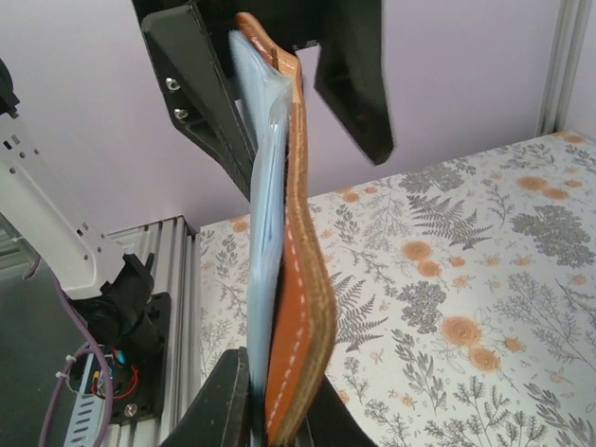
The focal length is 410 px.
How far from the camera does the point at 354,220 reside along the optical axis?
68.8 centimetres

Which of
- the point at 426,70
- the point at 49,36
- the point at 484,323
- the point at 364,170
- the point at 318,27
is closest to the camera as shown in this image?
the point at 318,27

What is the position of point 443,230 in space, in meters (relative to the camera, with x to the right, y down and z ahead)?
(0.217, 0.011, 0.628)

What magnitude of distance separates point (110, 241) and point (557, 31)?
0.772 metres

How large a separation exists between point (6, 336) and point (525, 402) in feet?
2.341

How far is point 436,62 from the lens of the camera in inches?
27.67

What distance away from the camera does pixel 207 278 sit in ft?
2.091

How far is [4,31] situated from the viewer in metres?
0.550

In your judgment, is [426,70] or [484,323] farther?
[426,70]

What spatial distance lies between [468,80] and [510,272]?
364 mm

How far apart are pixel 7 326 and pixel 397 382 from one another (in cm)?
60.9

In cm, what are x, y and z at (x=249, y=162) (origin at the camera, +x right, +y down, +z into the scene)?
(-1.8, -2.2, 14.9)

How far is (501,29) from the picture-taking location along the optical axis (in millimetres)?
692

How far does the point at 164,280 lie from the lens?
0.647 m

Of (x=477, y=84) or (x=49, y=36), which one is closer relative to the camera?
(x=49, y=36)

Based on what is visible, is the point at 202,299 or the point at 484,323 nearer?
the point at 484,323

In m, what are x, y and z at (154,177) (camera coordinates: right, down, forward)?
(-0.264, -0.084, 0.728)

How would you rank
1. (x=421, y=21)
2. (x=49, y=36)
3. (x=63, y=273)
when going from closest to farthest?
(x=63, y=273) < (x=49, y=36) < (x=421, y=21)

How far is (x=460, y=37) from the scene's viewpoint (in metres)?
0.685

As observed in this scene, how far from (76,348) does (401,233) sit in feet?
1.686

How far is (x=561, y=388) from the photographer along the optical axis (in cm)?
42.0

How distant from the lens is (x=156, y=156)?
70.6cm

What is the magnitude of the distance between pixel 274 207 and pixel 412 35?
69.1cm
